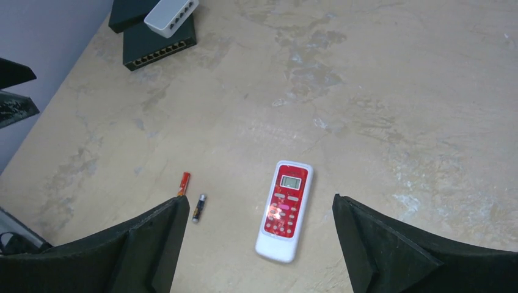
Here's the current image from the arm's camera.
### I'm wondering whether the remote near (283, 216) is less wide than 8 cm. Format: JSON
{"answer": true}

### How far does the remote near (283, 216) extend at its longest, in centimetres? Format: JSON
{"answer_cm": 13.2}

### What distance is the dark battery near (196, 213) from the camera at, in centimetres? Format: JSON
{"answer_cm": 39.9}

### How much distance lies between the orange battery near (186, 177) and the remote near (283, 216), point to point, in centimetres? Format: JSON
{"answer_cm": 17.4}

